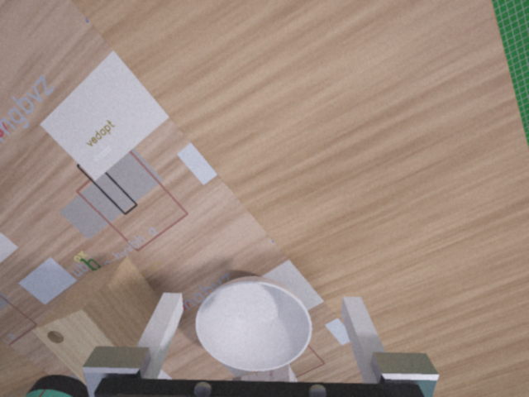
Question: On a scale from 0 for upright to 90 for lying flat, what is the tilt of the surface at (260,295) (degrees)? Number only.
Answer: 90

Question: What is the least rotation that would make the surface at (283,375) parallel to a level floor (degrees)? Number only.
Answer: 90

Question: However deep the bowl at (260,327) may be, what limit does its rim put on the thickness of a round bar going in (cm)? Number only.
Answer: 8.1

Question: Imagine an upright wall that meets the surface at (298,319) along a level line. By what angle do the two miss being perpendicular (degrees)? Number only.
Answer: 56

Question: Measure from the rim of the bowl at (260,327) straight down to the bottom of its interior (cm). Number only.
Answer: 2.9

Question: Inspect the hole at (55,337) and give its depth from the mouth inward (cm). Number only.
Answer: 0.5

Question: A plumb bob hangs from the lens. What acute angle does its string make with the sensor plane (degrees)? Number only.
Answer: 68

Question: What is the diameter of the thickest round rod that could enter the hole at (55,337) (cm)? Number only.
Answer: 1.1

